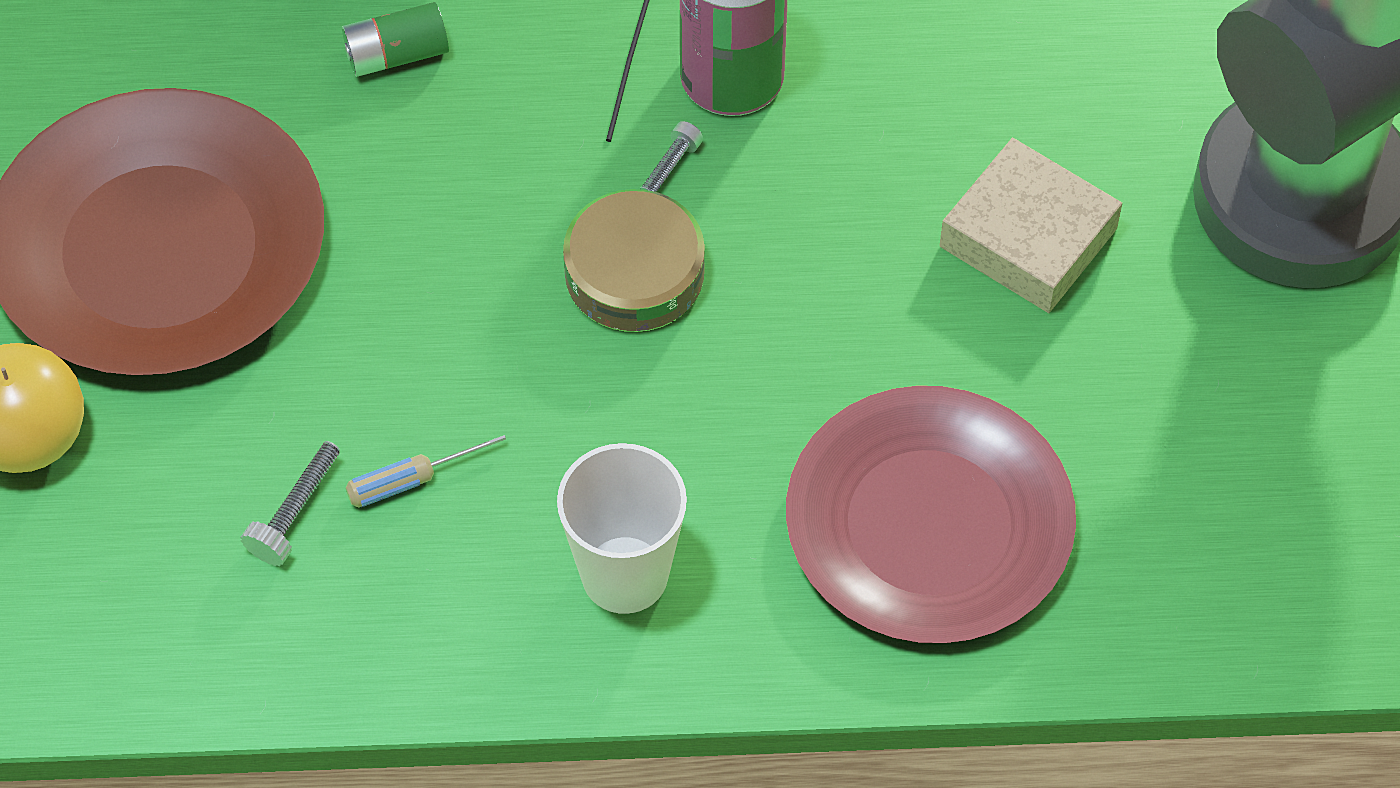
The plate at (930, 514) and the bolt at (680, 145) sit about 0.29 meters from each other.
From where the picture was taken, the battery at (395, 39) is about 2.02 meters away.
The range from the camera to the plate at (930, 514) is 1.89 meters.
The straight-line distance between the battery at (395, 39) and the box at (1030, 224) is 0.41 meters.
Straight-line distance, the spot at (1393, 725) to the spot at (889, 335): 0.38 meters.
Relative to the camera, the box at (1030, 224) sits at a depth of 1.95 meters.
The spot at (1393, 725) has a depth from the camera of 1.85 meters.
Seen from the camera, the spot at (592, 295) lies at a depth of 1.93 meters.
